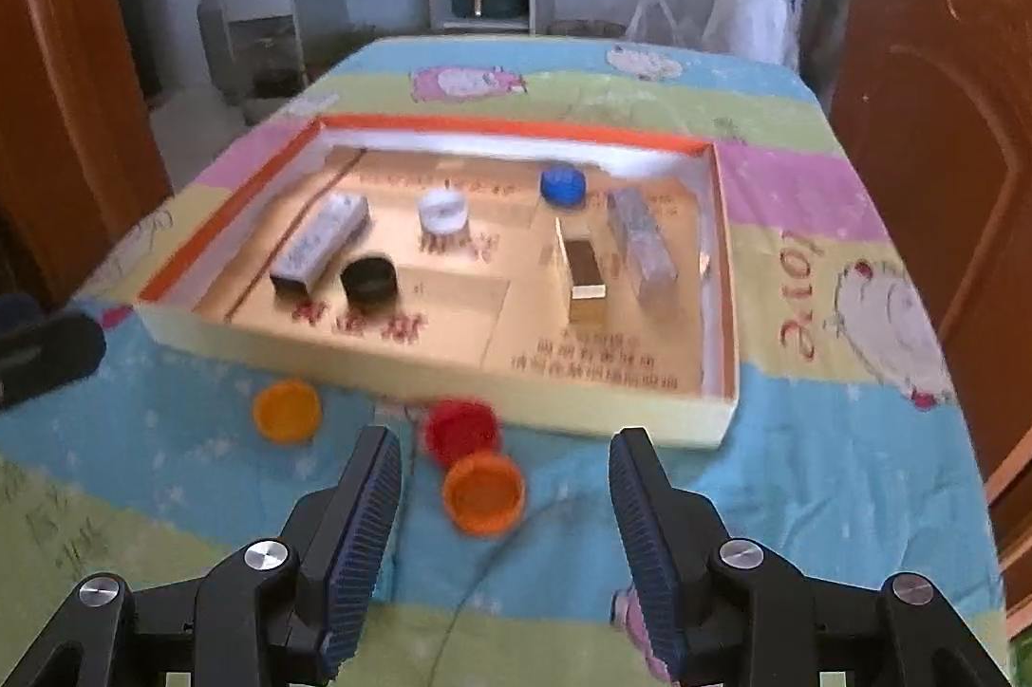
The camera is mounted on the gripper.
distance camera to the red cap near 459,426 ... 23.3 cm
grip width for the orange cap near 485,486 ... 3.1 cm
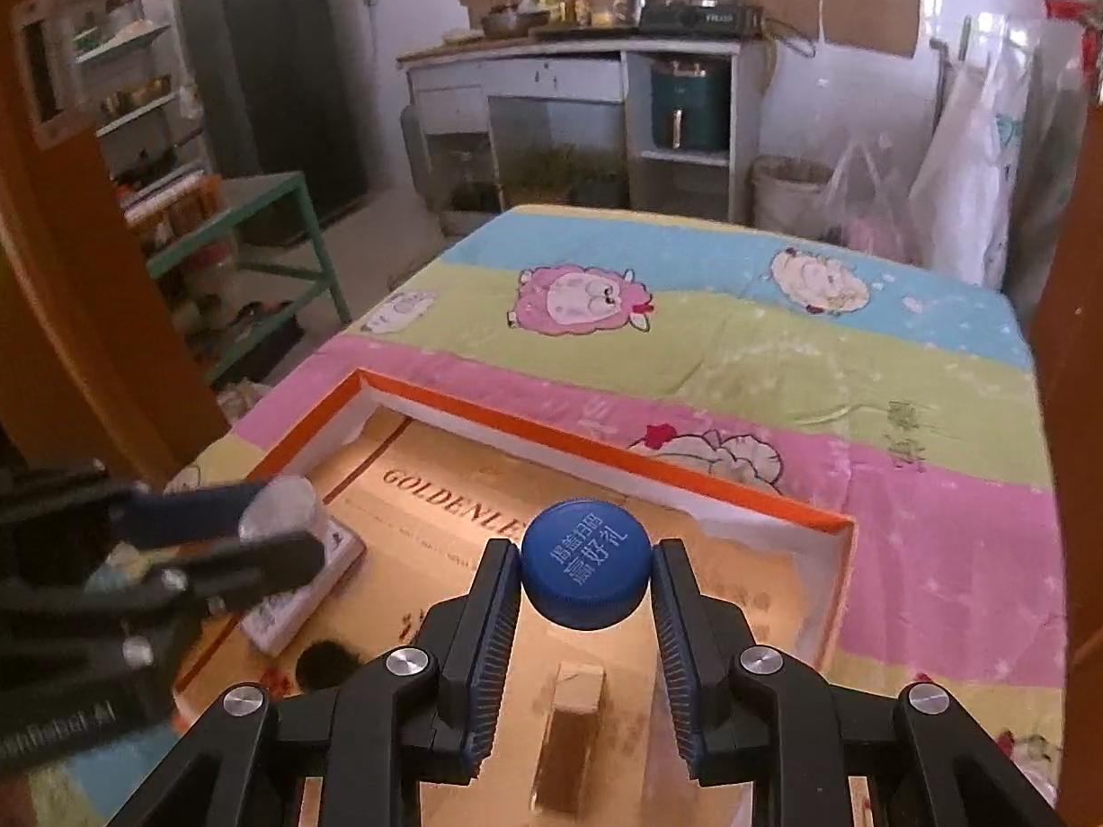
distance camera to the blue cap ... 11.6 cm
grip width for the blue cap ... 2.8 cm
